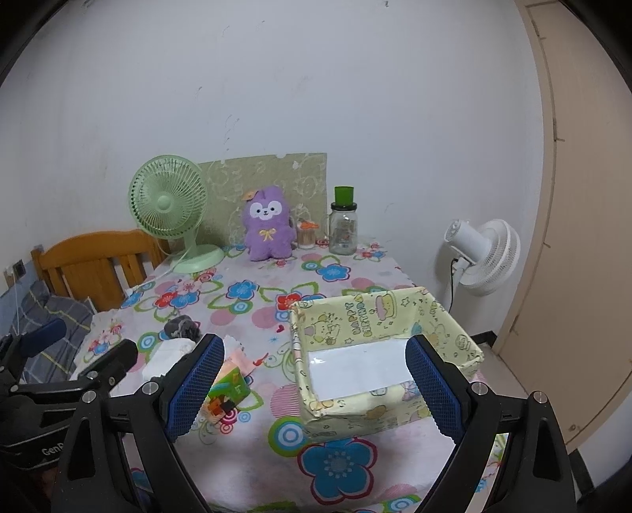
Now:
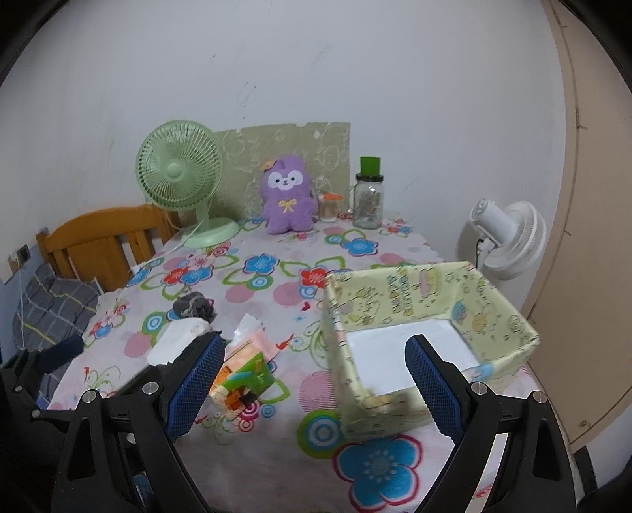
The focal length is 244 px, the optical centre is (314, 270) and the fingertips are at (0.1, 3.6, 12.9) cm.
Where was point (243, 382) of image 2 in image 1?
[223, 392]
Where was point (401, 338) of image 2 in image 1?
[362, 356]
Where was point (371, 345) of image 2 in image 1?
[334, 362]
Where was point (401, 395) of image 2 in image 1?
[340, 401]
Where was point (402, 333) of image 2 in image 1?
[363, 351]
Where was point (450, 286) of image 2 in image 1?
[406, 309]
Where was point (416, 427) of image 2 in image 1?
[372, 432]
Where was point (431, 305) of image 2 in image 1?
[389, 327]
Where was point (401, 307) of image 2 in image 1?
[360, 329]
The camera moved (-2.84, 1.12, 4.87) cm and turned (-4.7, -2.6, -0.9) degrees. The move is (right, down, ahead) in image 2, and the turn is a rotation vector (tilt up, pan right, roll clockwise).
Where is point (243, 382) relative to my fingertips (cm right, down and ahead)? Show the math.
Match in image 1: (223, 392)
Lens distortion: too large to triangulate
Estimated depth ≈ 21.2 cm
Right of the camera ≈ -6.8 cm
Down from the camera ≈ 10.9 cm
Offset = (right, down, depth) − fingertips = (-6.8, 10.9, 21.2) − (0.1, 3.6, 12.9) = (-6.9, 7.3, 8.3) cm
Would the fingertips close on that exact spot? no
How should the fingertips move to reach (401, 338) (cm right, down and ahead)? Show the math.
Match in image 1: (362, 356)
Lens distortion: too large to triangulate
Estimated depth ≈ 29.0 cm
Right of the camera ≈ 11.1 cm
Down from the camera ≈ 8.8 cm
Offset = (right, down, depth) − fingertips = (11.1, 8.8, 29.0) − (0.1, 3.6, 12.9) = (11.0, 5.2, 16.1) cm
Would the fingertips close on that exact spot? no
